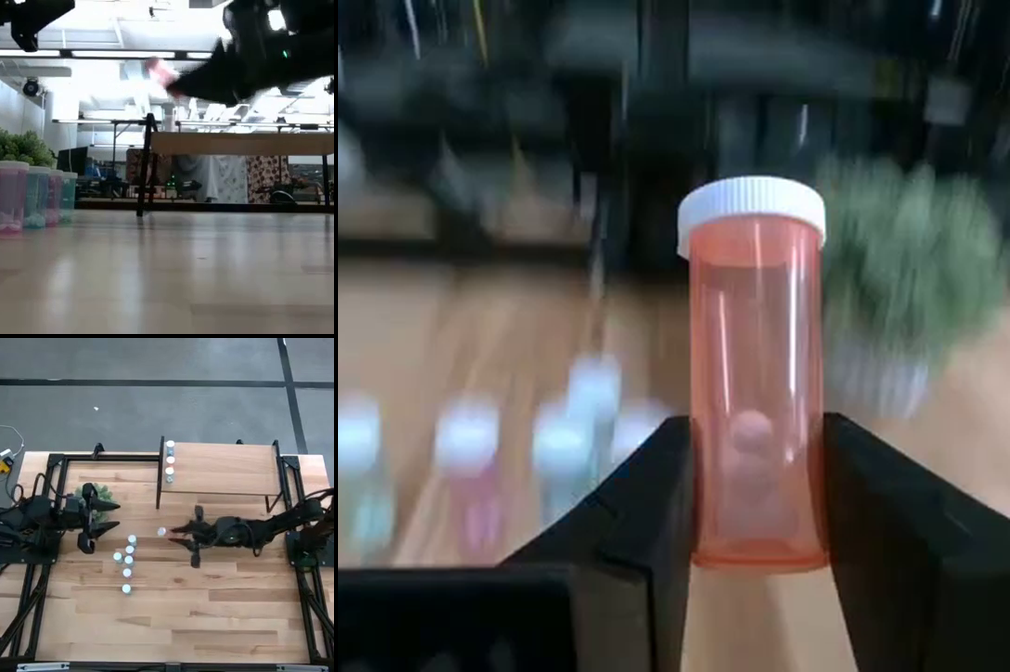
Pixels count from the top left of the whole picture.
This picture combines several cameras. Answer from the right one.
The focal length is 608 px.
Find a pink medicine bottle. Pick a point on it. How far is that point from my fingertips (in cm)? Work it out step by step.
Where the fingertips would meet: pixel (760, 439), depth ≈ 10.9 cm
Pink medicine bottle: pixel (757, 374), depth ≈ 9.9 cm
Forward = object depth - fingertip depth = 9.9 - 10.9 = -1.0 cm
Right of the fingertips ≈ -0.2 cm
Down from the fingertips ≈ -1.2 cm
Total distance = √(forward² + right² + down²) = √((-1.0)² + (-0.2)² + (-1.2)²) = 1.6 cm
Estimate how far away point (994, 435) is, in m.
0.389
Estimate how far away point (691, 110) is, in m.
0.482
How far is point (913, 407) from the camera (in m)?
0.408
